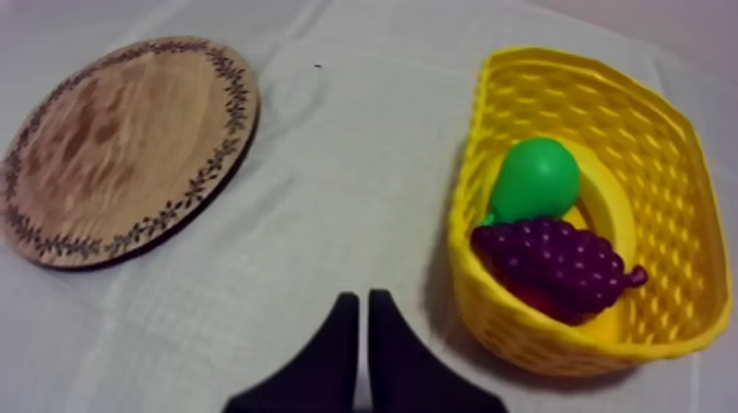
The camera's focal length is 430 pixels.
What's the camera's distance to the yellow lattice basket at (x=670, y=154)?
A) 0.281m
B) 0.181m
A
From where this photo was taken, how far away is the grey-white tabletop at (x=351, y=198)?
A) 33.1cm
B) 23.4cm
A
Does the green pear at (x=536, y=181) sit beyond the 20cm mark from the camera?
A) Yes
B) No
A
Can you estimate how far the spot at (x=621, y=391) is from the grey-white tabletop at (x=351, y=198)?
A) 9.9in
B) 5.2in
A
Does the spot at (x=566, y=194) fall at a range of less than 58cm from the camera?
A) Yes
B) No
A
